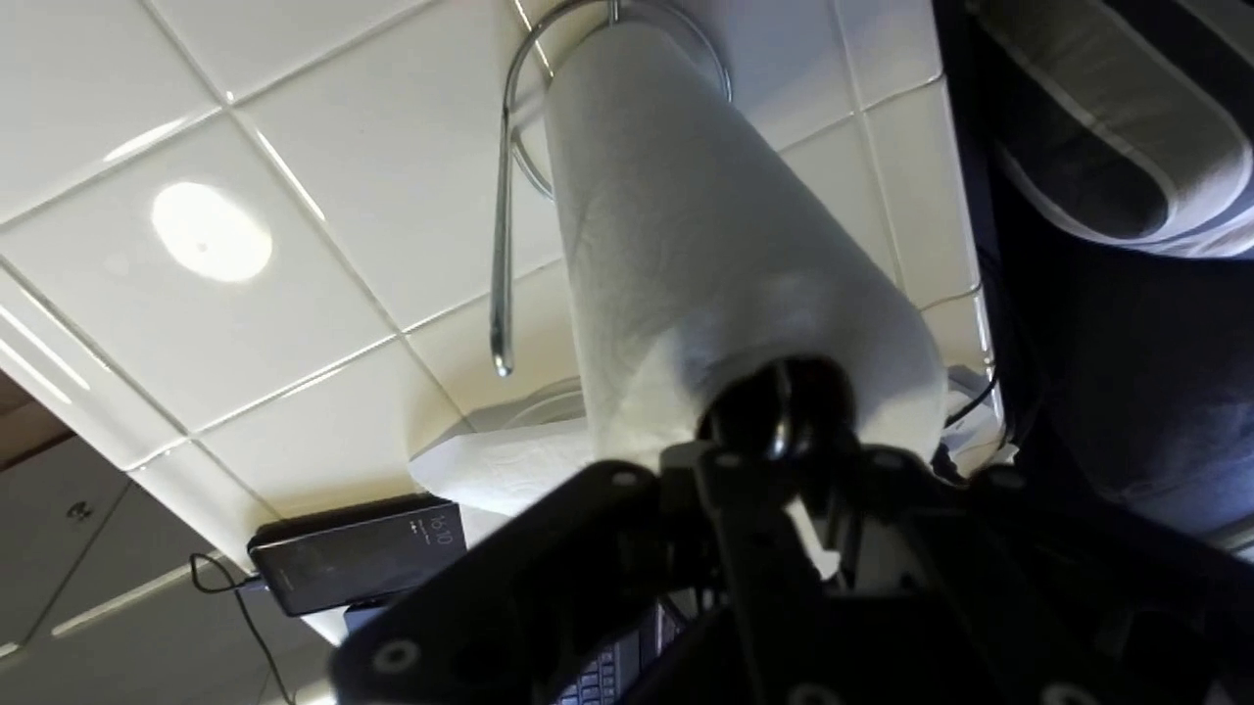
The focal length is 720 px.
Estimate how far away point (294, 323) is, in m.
0.432
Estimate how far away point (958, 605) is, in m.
0.084
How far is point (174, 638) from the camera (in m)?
0.762
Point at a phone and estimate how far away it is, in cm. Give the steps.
Position in the image: (362, 553)
Edges: (260, 577), (464, 536)
Apparent size = √((464 − 260)² + (577 − 536)²) = 208 px
Physical size ≈ 14.6 cm
Depth = focal length × physical size ÷ apparent size = 720 × 14.6 ÷ 208 = 50.5 cm
